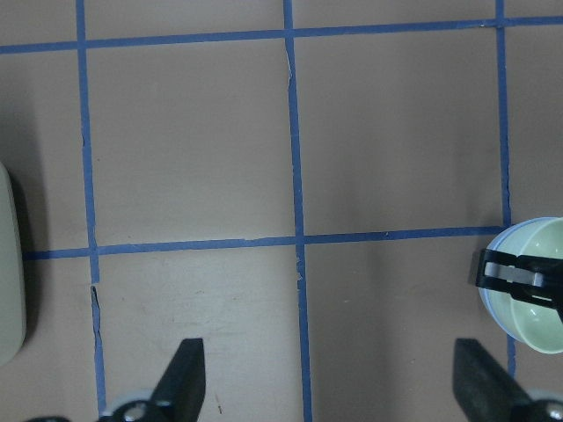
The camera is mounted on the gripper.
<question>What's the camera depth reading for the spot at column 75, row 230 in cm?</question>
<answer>48.1 centimeters, roughly.</answer>
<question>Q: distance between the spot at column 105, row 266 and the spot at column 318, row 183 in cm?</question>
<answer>Just about 27.0 centimeters.</answer>
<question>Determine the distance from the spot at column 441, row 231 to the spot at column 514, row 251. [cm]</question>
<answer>That's roughly 8.5 centimeters.</answer>
